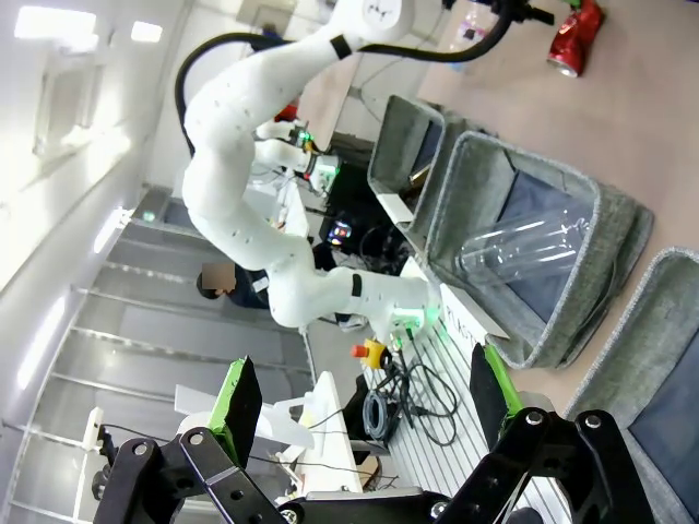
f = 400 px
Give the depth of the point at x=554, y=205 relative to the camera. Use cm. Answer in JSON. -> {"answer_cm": 48.8}
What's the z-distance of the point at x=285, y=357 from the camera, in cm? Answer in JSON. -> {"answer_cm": 435.5}
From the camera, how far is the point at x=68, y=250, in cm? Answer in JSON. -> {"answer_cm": 303.0}
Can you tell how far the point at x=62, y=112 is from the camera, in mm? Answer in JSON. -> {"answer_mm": 2258}
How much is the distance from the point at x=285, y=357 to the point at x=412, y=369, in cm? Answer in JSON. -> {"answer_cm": 357.3}
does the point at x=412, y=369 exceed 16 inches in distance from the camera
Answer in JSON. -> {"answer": true}
